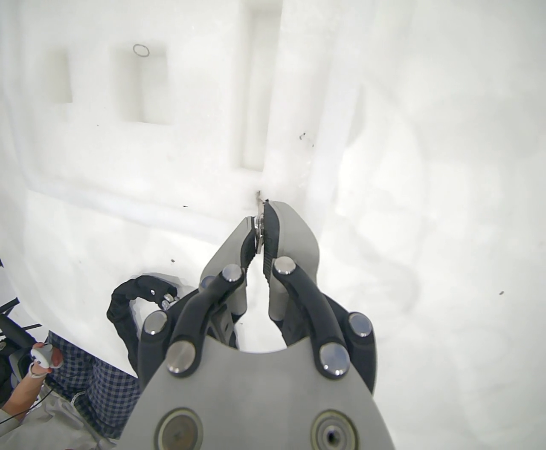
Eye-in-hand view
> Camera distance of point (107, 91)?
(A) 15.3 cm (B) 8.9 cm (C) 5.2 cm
A
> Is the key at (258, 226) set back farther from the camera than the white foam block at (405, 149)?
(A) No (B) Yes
A
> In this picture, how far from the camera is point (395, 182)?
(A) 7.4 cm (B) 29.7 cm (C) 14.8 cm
C
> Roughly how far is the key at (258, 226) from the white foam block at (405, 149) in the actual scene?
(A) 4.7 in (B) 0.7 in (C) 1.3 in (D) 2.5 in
A
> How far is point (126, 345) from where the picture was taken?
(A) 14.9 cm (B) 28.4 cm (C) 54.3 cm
B
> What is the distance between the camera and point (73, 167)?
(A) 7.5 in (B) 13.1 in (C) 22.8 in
A
